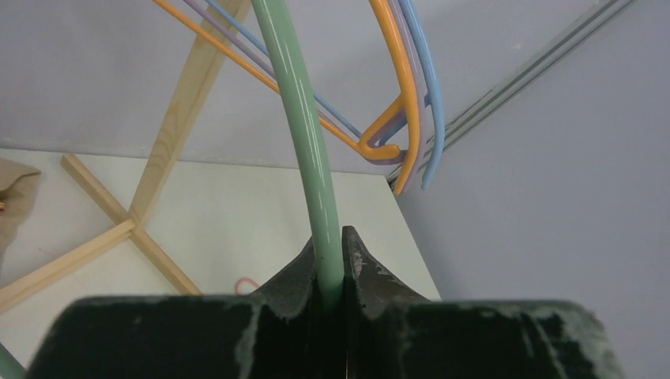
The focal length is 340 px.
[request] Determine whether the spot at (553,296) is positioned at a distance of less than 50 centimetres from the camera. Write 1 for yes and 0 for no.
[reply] 0
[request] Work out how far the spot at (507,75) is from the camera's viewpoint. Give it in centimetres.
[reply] 71.7 centimetres
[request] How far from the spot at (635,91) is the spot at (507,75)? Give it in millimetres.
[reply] 218 millimetres
